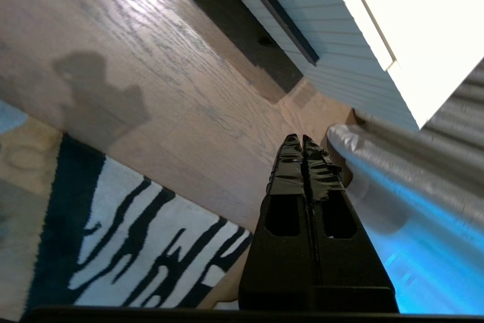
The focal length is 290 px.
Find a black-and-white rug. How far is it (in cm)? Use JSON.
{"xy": [140, 250], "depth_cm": 76.7}
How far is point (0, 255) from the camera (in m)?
0.62
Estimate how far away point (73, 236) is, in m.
0.68
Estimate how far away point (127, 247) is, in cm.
74.8
